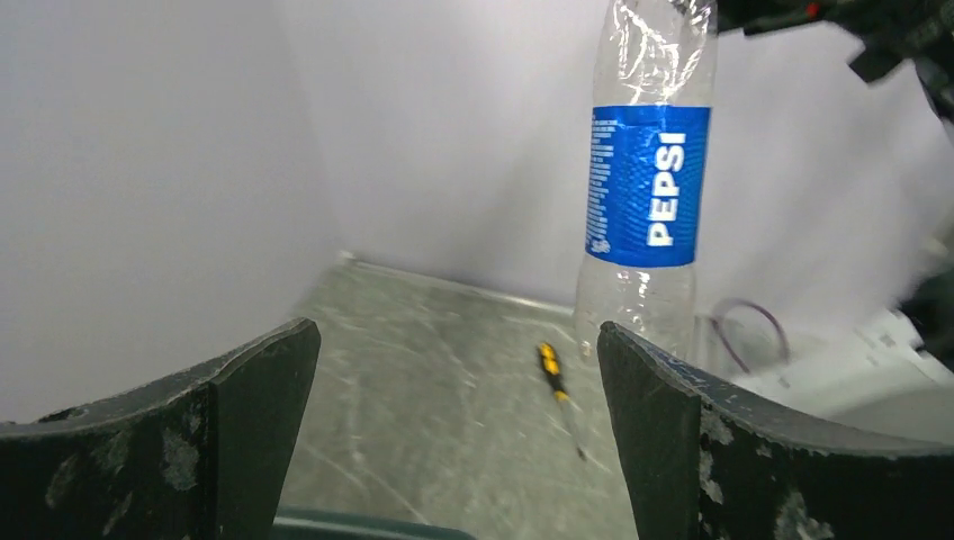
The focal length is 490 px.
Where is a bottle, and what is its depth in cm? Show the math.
Location: (654, 75)
Edges: (590, 174), (701, 183)
Size in the image = √((701 − 590)² + (183 − 174)²) = 111 px
True size ≈ 5.3 cm
Depth = focal length × true size / size in the image = 490 × 5.3 / 111 = 23.4 cm
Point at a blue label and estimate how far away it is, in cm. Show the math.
Location: (647, 143)
Edges: (643, 267), (651, 106)
Size in the image = √((651 − 643)² + (267 − 106)²) = 161 px
True size ≈ 7.7 cm
Depth = focal length × true size / size in the image = 490 × 7.7 / 161 = 23.4 cm
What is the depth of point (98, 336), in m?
0.60
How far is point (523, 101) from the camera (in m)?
0.72
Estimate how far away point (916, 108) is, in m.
0.57
